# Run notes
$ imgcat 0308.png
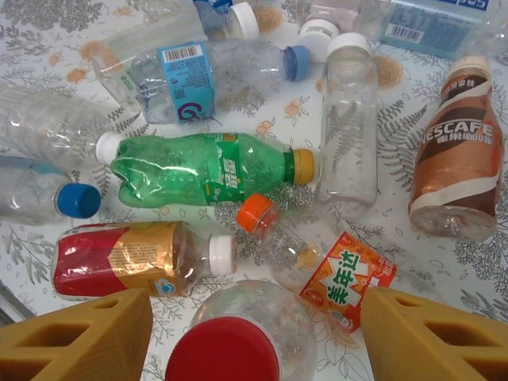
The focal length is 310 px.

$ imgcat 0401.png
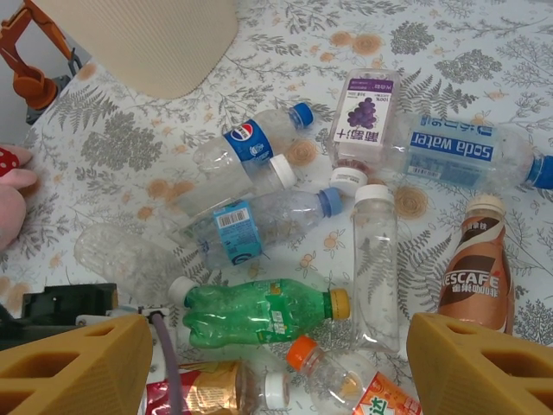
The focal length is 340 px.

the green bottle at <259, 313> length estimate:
16 cm
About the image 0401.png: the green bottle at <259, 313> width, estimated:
6 cm
